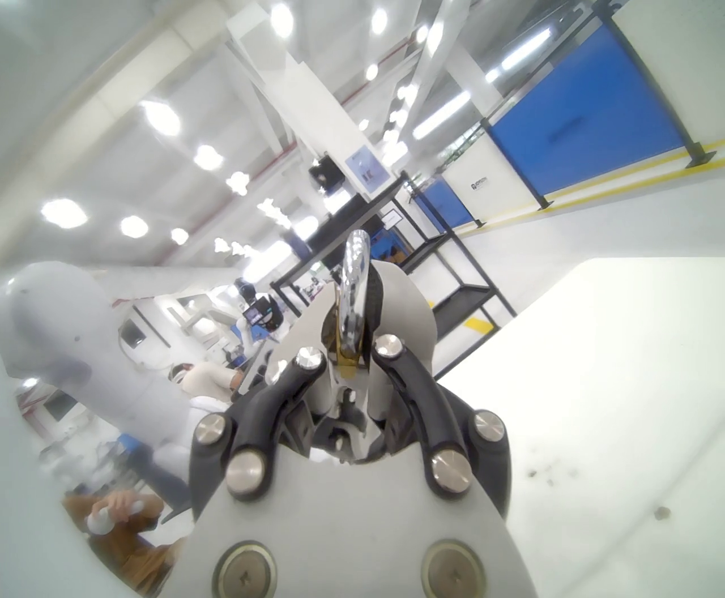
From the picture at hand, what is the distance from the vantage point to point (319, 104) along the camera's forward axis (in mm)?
3398

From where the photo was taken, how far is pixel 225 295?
587.8cm

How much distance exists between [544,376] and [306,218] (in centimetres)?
586.7

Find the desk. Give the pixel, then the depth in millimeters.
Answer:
(594, 369), 372 millimeters

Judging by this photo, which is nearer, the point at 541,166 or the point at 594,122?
the point at 594,122

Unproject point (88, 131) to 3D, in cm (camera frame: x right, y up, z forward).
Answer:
(-264.6, 152.0, 242.0)

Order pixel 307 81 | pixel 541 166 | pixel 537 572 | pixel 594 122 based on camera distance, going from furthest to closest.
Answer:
pixel 307 81
pixel 541 166
pixel 594 122
pixel 537 572

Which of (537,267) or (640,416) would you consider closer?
(640,416)

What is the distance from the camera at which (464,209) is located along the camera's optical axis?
414.4 centimetres

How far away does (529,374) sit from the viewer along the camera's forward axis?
1.492ft

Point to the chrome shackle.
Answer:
[354, 267]

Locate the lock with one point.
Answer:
[345, 348]

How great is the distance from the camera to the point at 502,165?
9.516 ft

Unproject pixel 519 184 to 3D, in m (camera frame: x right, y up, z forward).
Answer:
(1.710, 1.110, 2.882)

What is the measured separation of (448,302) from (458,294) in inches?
2.71

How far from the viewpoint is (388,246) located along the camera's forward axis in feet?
16.593

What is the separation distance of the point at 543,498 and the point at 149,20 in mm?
3921

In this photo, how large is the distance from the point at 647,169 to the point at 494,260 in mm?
1304

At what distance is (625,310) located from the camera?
41.0cm

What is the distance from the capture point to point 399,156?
609.1 cm
